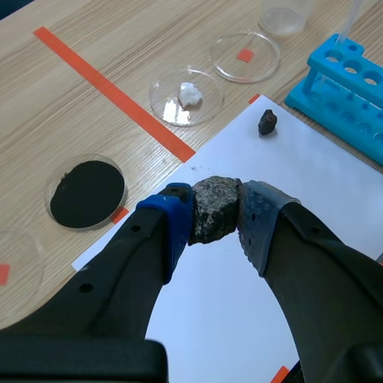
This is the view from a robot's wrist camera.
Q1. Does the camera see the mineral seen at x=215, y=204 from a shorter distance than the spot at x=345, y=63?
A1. Yes.

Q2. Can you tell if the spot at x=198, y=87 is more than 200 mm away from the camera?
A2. Yes.

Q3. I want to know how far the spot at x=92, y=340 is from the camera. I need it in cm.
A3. 5.1 cm.

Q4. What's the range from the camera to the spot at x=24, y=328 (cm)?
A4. 6.5 cm.

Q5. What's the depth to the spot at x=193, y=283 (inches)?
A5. 11.4 in.

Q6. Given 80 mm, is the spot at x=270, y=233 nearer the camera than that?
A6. No.

